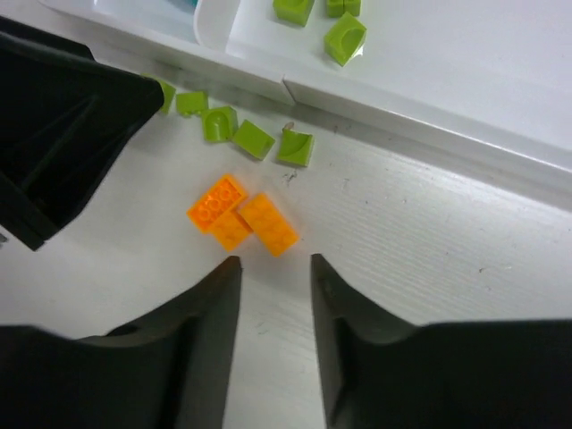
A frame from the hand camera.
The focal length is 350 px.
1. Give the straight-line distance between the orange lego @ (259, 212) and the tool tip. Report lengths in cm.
About 4.4 cm.
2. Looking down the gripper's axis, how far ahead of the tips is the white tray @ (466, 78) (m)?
Estimated 0.079 m.
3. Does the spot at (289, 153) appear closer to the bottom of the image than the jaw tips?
No.
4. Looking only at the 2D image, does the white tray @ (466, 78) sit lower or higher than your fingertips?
In the 2D image, the white tray @ (466, 78) appears higher than the fingertips.
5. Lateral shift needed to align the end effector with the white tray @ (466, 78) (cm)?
Close to 9.2 cm right.
